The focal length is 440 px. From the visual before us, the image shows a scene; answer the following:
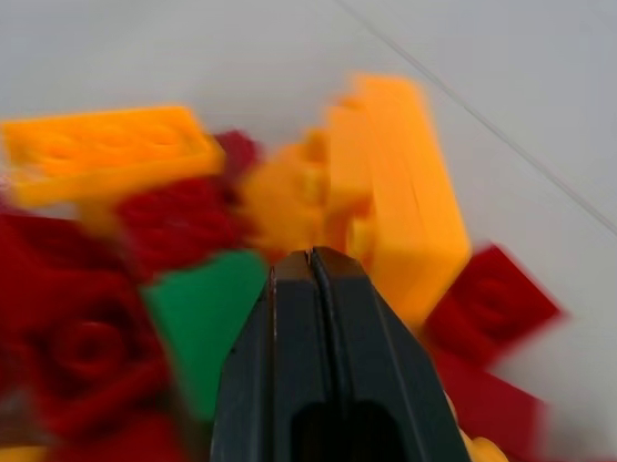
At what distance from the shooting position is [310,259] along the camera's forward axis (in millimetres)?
86

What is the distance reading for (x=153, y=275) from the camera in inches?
4.08

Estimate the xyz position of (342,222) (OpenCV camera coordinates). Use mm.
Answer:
(8, -2, 105)

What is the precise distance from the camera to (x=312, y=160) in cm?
11.4

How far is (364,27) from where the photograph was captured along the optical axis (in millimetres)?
243

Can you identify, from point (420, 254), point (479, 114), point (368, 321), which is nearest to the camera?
point (368, 321)

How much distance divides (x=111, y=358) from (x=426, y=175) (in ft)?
0.284

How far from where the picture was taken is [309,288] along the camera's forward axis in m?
0.070

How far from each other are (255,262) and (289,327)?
4.7 cm

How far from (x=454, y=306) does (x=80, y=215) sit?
0.107 meters

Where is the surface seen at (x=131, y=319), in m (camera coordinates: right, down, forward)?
(-0.043, 0.022, 0.104)

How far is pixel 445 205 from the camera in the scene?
0.352 ft

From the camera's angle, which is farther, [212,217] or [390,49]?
[390,49]

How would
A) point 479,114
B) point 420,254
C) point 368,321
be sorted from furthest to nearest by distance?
point 479,114 → point 420,254 → point 368,321

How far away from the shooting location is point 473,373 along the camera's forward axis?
118 mm

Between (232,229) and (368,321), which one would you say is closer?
(368,321)

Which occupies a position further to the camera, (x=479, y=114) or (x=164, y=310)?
(x=479, y=114)

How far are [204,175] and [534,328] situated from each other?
0.343ft

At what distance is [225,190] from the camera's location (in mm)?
132

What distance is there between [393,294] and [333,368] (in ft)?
0.134

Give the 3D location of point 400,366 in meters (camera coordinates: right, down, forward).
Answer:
(0.013, 0.019, 0.061)

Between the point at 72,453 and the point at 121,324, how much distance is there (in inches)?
1.13

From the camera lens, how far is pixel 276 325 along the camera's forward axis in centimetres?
6.3
